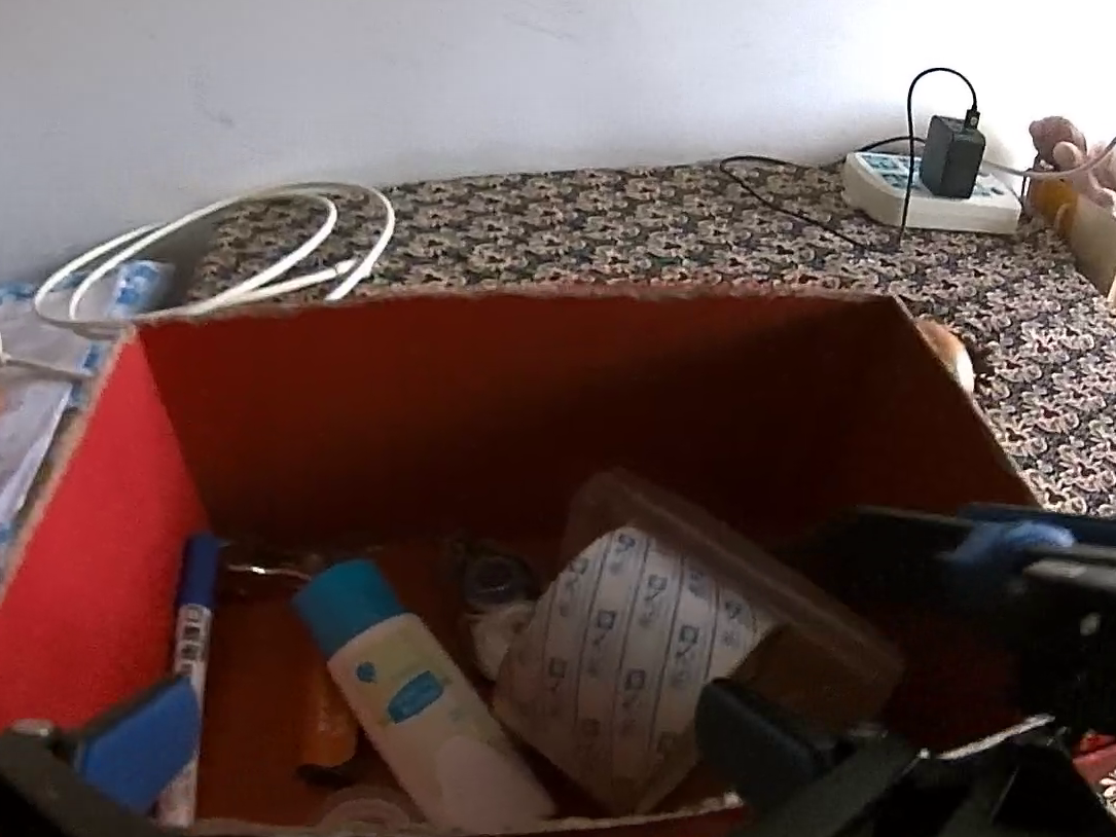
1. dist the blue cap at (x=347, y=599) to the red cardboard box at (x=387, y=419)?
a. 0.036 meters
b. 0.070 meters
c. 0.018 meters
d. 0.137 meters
b. 0.070 meters
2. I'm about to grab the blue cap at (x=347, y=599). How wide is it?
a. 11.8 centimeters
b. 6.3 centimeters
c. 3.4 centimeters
c. 3.4 centimeters
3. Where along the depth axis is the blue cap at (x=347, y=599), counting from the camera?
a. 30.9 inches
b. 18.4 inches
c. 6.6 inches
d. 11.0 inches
d. 11.0 inches
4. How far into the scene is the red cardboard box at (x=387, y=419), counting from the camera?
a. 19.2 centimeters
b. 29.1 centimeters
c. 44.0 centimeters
b. 29.1 centimeters
